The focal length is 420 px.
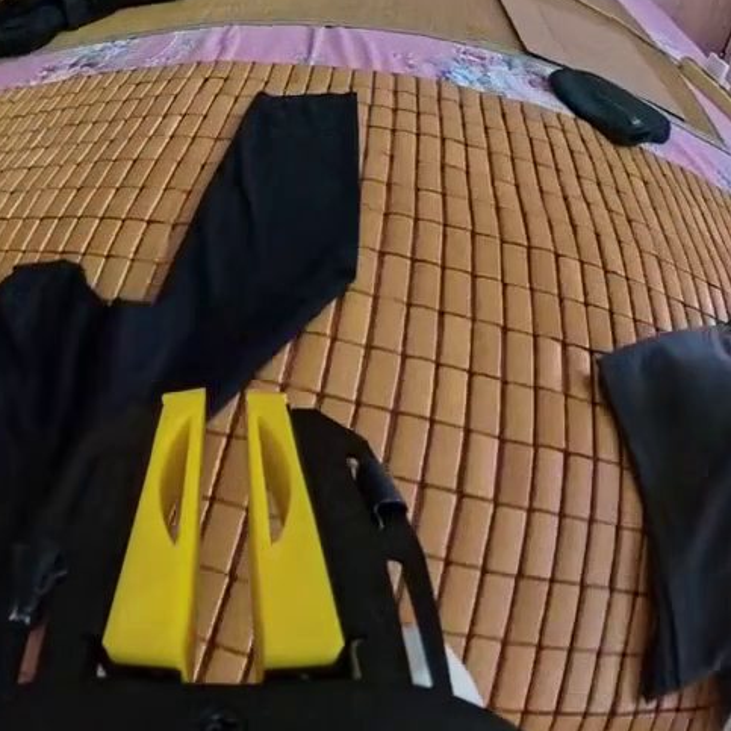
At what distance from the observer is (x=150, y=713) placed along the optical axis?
0.120 ft

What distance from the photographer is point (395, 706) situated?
0.046 m

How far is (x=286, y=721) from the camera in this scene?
0.041 metres

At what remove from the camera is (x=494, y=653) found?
0.170 metres

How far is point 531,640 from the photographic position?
0.174 meters

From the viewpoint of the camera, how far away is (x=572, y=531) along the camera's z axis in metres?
0.199

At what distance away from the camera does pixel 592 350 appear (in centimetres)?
24.6

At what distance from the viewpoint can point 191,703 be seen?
3.9 cm
